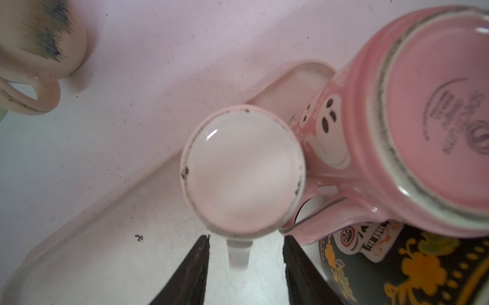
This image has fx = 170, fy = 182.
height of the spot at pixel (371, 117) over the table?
around 11.8 centimeters
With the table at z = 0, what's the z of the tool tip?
around 7.8 centimeters
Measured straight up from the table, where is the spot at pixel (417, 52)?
around 11.7 centimeters
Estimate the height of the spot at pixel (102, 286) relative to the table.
around 0.0 centimeters
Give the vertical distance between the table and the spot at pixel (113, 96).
around 0.0 centimeters
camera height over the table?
around 17.7 centimeters
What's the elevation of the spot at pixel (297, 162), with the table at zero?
around 10.3 centimeters
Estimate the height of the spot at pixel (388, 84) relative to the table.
around 11.8 centimeters
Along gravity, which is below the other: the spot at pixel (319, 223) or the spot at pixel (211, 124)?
the spot at pixel (319, 223)
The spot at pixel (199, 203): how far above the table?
around 10.3 centimeters
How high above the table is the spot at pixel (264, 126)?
around 10.3 centimeters
